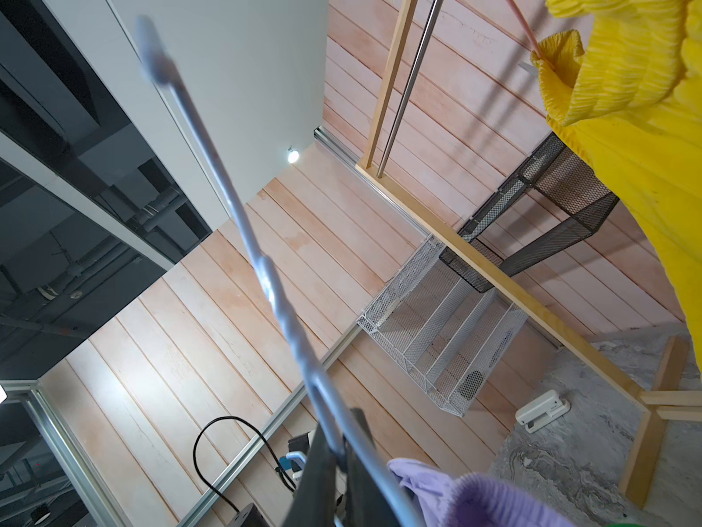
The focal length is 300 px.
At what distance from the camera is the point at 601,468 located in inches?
18.92

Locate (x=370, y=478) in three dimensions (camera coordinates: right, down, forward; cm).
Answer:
(0.4, 4.4, 6.6)

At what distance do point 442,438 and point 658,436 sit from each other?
1.392 feet

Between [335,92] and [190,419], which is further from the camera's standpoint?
[335,92]

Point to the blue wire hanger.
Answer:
[279, 310]

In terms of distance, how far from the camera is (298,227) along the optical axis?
0.92m

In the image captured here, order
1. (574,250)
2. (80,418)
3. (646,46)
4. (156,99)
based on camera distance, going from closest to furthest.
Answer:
(646,46)
(574,250)
(80,418)
(156,99)

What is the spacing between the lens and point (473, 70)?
0.55 m

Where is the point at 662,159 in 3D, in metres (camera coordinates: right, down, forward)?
(0.333, -0.104, 0.322)

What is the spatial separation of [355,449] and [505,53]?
24.60 inches

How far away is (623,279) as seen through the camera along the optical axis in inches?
23.95

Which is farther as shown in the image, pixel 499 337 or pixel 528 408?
pixel 499 337

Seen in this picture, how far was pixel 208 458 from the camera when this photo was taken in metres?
0.70

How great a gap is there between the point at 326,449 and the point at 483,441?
85.6cm

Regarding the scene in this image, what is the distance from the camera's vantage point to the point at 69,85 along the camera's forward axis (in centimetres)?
168.7

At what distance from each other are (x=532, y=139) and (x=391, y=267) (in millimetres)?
463

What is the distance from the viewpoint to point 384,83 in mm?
395

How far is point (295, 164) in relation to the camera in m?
0.99
